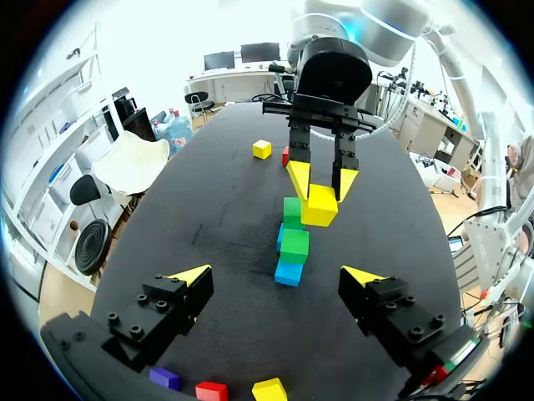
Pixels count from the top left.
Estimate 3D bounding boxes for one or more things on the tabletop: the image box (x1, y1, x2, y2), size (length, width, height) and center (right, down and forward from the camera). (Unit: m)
blue cube: [275, 261, 304, 287]; [0.030, 0.023, 0.032]; [0.026, 0.095, 0.205] m

